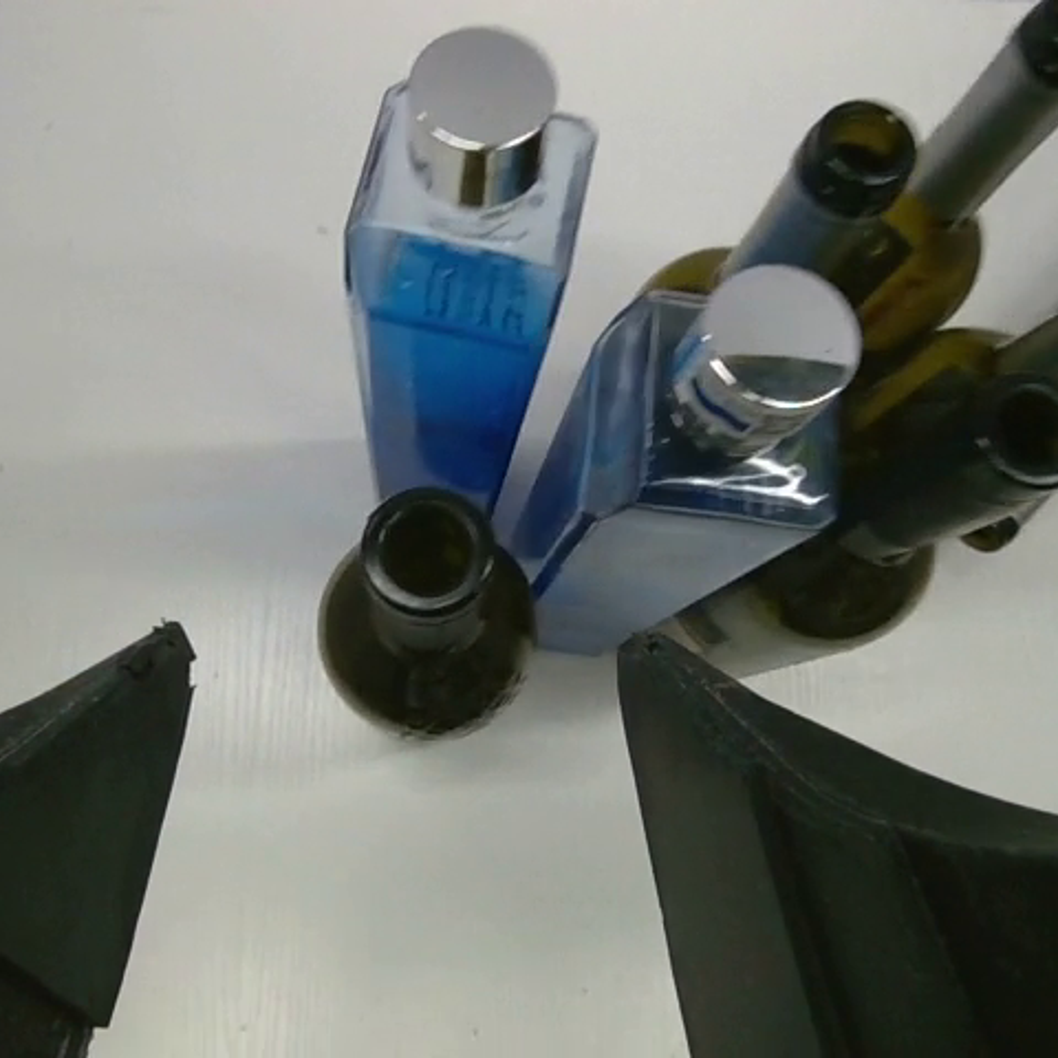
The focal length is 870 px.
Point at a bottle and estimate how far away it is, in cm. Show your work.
Pixel: (463, 221)
Edge pixels: (346, 240), (560, 293)
Size in the image = √((560 − 346)² + (293 − 240)²) = 220 px
Physical size ≈ 5.9 cm
Depth = focal length × physical size / size in the image = 870 × 5.9 / 220 = 23.3 cm
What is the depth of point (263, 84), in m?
0.565
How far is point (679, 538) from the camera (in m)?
0.233
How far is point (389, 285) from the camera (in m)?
0.235
